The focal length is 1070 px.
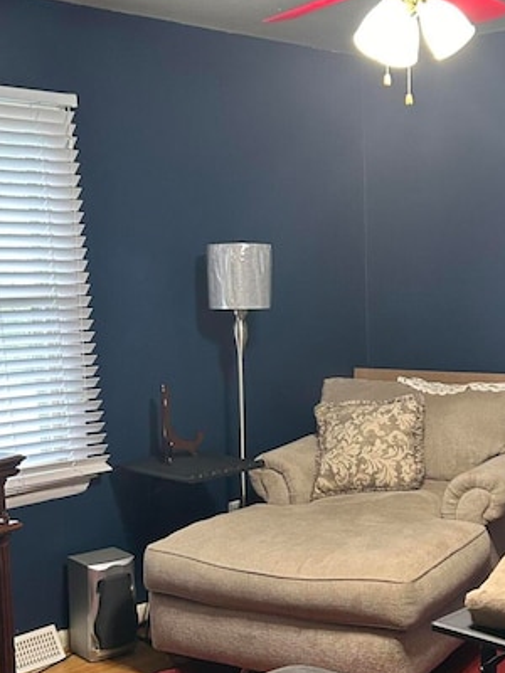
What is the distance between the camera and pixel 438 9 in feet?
8.88

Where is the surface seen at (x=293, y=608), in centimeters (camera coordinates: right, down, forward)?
(13, 84, 325)

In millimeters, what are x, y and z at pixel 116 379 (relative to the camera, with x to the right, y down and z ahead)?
(-538, 173, 4242)

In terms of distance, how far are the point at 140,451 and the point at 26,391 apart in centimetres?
63

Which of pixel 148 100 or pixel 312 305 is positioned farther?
pixel 312 305

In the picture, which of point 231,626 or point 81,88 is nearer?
point 231,626

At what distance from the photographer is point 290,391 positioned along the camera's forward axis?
502 centimetres

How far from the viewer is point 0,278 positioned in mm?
3812

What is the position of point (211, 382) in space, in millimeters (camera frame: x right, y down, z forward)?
(-179, 203, 4626)

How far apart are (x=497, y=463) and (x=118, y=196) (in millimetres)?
1788

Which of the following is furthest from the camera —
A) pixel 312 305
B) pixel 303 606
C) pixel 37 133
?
pixel 312 305

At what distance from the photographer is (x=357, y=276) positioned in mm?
5334

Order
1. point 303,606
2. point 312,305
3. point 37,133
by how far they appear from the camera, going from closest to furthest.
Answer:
point 303,606 → point 37,133 → point 312,305

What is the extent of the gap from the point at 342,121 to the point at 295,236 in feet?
2.16

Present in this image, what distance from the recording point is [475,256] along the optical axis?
197 inches

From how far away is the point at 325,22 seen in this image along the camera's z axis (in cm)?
445

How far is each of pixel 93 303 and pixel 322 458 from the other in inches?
43.2

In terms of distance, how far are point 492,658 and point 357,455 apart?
1.86 meters

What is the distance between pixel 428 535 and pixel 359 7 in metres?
2.04

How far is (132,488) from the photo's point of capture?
14.0 ft

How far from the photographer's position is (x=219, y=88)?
15.2 feet

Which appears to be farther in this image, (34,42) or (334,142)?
(334,142)

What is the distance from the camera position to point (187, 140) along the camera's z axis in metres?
4.48
